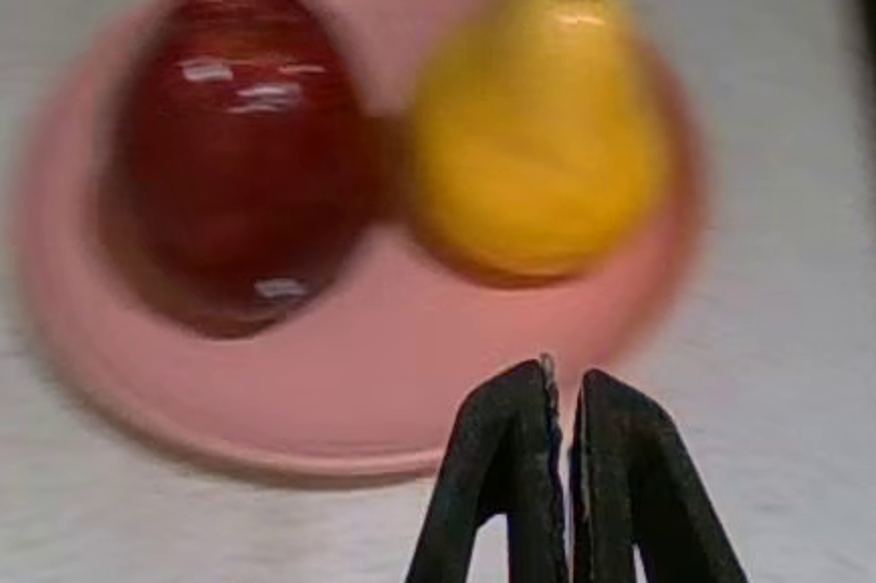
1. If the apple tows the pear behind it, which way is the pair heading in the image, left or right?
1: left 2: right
1: left
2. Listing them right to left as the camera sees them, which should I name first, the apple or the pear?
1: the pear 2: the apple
1: the pear
